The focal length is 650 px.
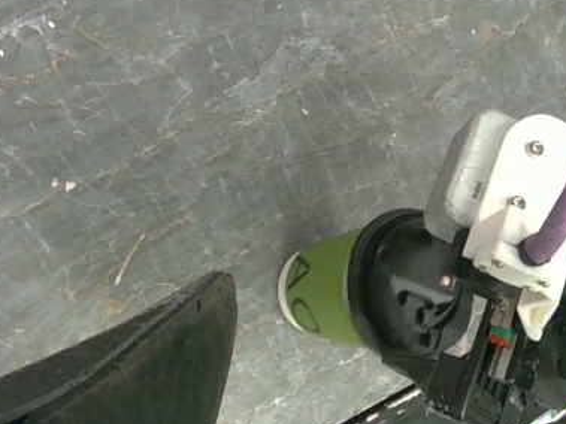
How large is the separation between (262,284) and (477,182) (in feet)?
0.898

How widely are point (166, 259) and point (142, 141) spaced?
0.241ft

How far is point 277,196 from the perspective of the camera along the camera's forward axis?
45.6cm

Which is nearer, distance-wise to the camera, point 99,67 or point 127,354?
point 127,354

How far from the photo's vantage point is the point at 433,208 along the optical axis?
0.647 feet

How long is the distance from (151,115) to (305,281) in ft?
0.455

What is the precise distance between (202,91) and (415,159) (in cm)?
17.8

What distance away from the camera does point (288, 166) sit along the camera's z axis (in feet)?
1.513

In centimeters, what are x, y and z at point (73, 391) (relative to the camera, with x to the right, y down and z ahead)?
(-2.6, 2.3, 9.0)

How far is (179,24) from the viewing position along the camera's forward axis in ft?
1.409

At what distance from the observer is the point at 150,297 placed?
415 mm

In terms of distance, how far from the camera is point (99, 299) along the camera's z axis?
15.83 inches

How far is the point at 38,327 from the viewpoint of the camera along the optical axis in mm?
388

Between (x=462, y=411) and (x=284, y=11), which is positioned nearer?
(x=462, y=411)

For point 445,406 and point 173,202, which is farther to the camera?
point 173,202

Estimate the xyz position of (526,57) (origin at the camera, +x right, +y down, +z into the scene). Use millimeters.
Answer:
(229, -147, 579)

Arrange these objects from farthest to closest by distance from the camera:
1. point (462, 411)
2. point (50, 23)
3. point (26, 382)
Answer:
point (50, 23) > point (462, 411) > point (26, 382)

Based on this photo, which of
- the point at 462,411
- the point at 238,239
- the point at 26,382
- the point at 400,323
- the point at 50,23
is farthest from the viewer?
the point at 238,239

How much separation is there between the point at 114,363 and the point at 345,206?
0.389 meters

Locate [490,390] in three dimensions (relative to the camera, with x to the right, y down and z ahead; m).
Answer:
(0.077, 0.066, 0.230)

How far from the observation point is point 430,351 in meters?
0.331

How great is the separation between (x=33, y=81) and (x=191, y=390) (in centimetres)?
31.0

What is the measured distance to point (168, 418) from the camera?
0.115 m
